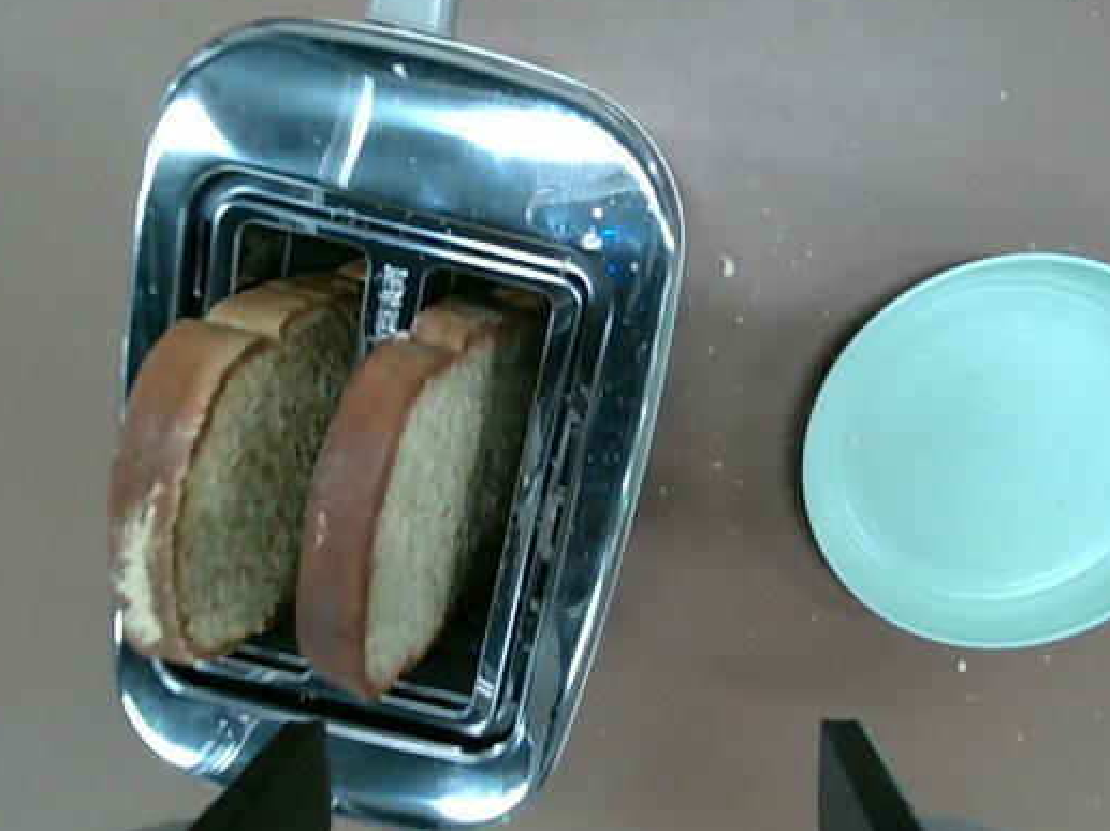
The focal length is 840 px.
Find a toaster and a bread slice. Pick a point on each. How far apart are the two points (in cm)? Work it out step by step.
Toaster: pixel (387, 144), depth ≈ 21.5 cm
Bread slice: pixel (232, 398), depth ≈ 20.5 cm
Gap across the image ≈ 7.5 cm
Depth gap = 21.5 − 20.5 = 1.0 cm
Distance = √(gap across the image² + depth gap²) = √(7.5² + 1.0²) = 7.6 cm
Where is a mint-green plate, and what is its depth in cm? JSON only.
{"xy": [1016, 445], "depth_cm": 41.2}
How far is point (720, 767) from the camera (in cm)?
48.0
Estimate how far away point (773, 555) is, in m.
0.44
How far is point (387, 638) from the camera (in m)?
0.22
